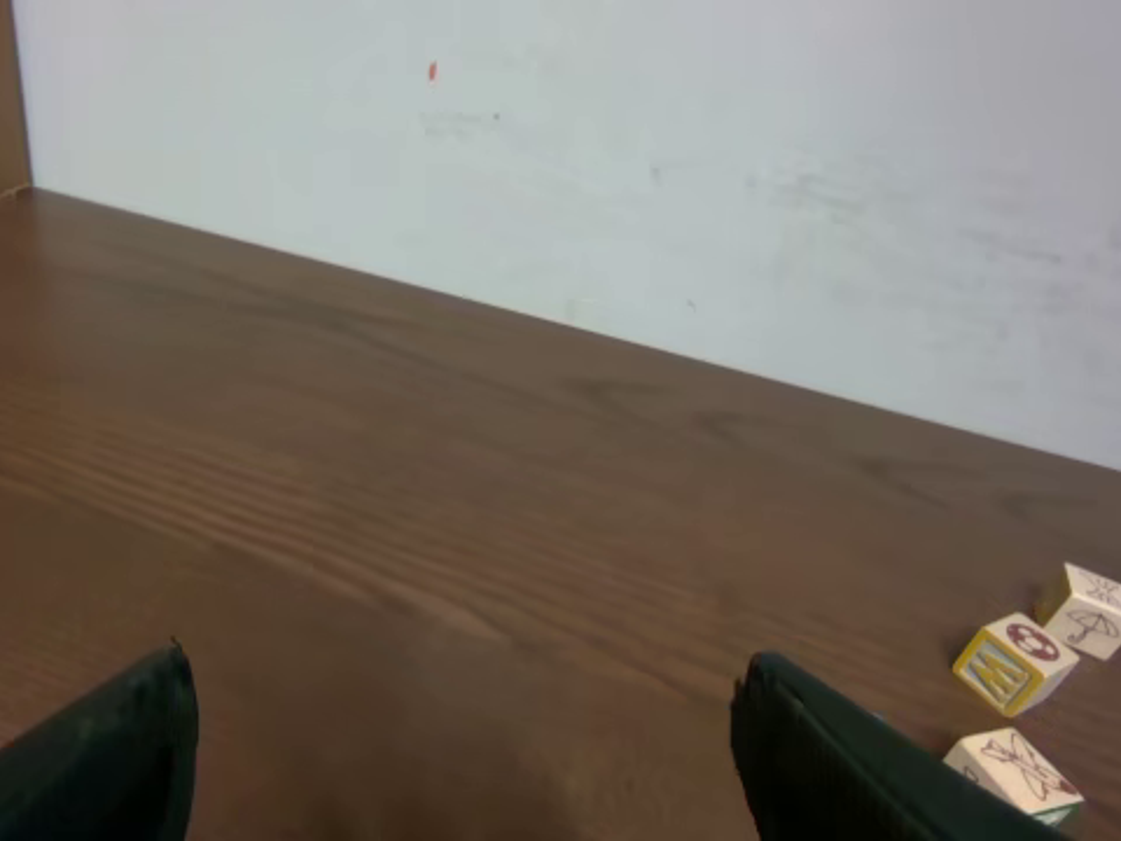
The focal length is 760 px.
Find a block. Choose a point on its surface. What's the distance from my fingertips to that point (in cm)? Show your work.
Where the fingertips would meet: at (459, 690), depth: about 9.5 cm
Block: at (1014, 664), depth: about 32.8 cm
Ahead = object depth - fingertip depth = 32.8 - 9.5 = 23.3 cm
Right of the fingertips: about 24.0 cm
Down from the fingertips: about 7.2 cm
Total distance = sqrt(ahead^2 + right^2 + down^2) = sqrt(23.3^2 + 24.0^2 + 7.2^2) = 34.2 cm
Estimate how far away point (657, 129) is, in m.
0.530
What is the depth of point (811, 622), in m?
0.366
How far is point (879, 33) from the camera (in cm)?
47.2
